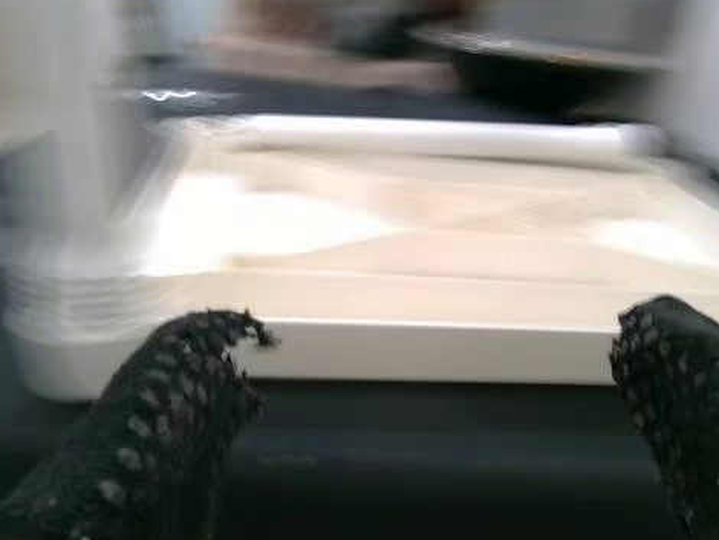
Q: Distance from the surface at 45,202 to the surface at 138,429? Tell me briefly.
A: They're about 233 mm apart.
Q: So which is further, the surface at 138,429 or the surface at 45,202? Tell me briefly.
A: The surface at 45,202 is farther.
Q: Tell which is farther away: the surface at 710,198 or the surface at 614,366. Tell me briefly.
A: The surface at 710,198 is more distant.
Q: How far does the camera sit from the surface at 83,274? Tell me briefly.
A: It's roughly 283 mm from the lens.
